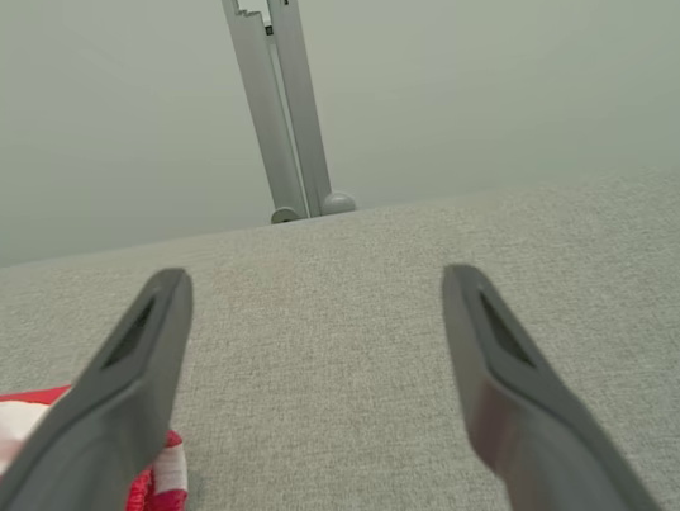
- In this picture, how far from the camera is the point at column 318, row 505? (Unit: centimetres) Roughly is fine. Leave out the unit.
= 24
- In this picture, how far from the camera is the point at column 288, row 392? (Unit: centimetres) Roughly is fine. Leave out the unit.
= 29
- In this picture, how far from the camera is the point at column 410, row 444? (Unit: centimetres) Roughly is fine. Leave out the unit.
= 26
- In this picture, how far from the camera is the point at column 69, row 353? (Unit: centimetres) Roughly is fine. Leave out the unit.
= 34
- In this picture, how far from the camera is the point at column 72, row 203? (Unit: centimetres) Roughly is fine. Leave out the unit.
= 75
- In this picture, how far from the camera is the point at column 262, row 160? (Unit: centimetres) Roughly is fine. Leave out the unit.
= 73
